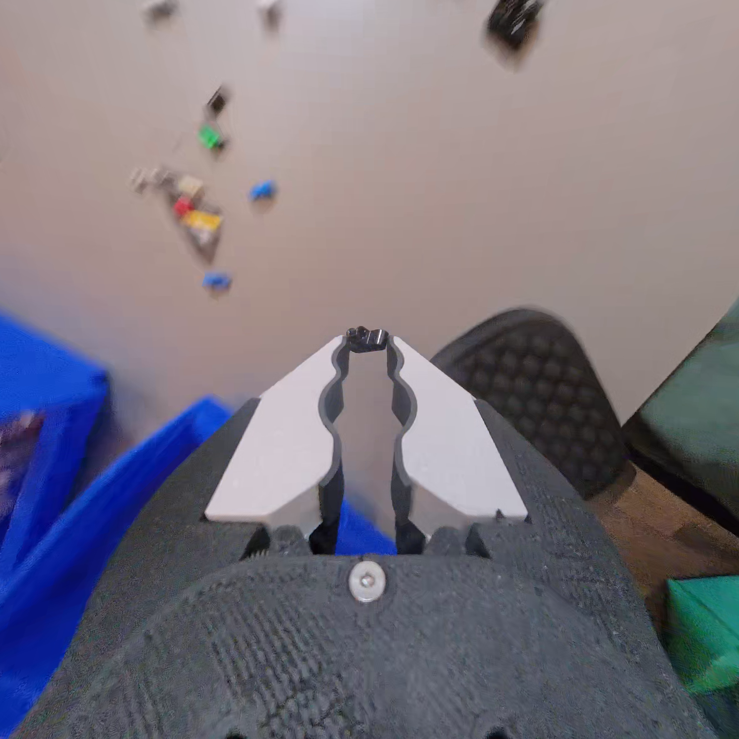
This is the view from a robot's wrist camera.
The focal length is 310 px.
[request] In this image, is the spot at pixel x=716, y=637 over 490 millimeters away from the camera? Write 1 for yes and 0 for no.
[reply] 1
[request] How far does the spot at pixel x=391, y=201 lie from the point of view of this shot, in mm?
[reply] 208 millimeters
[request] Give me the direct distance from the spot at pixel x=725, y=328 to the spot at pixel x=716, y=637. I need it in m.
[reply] 1.675 meters
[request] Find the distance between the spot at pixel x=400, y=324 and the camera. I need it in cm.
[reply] 23.5 centimeters
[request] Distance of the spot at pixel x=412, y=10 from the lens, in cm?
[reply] 17.6 centimeters
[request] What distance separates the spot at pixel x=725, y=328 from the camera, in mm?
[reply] 225 millimeters
